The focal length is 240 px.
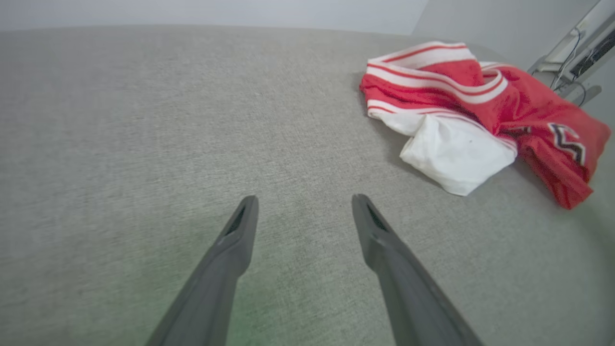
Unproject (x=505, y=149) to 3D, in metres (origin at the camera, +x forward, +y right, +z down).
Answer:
(0.217, 0.188, -0.016)

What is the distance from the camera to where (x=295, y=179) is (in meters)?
0.173

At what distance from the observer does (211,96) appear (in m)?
0.206

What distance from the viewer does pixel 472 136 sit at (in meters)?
0.200

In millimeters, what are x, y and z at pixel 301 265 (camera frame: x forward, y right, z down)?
(144, -3, 61)

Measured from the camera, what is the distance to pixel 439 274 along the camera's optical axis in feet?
0.538

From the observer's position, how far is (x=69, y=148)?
6.00 inches

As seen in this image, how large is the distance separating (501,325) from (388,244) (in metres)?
0.166

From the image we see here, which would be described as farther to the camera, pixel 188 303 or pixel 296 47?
pixel 296 47

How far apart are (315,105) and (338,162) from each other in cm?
6.6

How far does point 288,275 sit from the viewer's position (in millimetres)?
140

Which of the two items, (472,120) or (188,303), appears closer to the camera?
(188,303)

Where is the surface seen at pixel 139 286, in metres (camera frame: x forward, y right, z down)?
(0.119, -0.087, 0.063)

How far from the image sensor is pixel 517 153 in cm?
23.9

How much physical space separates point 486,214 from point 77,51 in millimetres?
405

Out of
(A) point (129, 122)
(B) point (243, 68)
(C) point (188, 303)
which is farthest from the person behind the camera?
(B) point (243, 68)

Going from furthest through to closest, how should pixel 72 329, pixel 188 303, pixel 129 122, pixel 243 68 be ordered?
1. pixel 243 68
2. pixel 129 122
3. pixel 72 329
4. pixel 188 303

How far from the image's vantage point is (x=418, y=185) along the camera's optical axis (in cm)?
19.8

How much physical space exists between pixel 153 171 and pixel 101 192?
3.1 centimetres

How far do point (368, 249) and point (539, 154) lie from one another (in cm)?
25.7

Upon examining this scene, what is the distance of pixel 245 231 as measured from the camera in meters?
0.082

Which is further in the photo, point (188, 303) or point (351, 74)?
point (351, 74)

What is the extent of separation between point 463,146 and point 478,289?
110 millimetres
